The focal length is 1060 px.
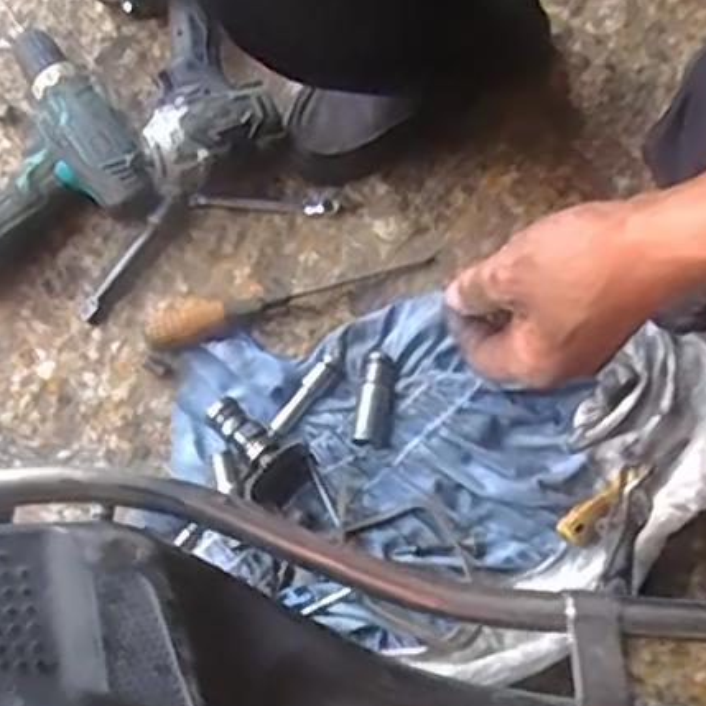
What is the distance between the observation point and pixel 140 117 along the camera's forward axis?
3.037 ft

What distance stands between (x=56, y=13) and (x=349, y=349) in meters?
0.409

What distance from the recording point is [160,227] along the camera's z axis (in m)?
0.892

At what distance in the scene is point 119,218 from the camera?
87.5 centimetres

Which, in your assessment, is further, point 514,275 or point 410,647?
point 410,647

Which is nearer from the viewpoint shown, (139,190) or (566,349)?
(566,349)

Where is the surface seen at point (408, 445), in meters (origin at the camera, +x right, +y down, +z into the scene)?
(0.044, 0.074, 0.852)

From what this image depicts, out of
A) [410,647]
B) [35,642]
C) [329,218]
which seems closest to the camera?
[35,642]

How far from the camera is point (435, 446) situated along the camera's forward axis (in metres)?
0.848

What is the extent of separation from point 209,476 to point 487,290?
417mm

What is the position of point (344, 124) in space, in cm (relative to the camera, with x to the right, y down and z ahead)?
(-0.7, -19.1, 88.1)

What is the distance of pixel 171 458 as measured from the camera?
2.775ft

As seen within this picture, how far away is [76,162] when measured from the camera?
34.23 inches

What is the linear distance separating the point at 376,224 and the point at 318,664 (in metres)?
0.505

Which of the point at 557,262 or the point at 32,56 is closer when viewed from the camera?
the point at 557,262

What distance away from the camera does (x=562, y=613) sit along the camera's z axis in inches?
20.09

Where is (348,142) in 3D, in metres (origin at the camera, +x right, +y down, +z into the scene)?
(-0.005, -0.175, 0.877)

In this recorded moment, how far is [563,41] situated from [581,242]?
55.0 centimetres

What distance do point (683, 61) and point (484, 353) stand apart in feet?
1.825

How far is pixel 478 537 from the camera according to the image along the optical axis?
0.845 m

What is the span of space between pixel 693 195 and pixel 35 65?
647 millimetres

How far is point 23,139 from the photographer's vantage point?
0.913 metres

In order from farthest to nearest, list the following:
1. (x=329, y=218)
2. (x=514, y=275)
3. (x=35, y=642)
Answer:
(x=329, y=218), (x=514, y=275), (x=35, y=642)
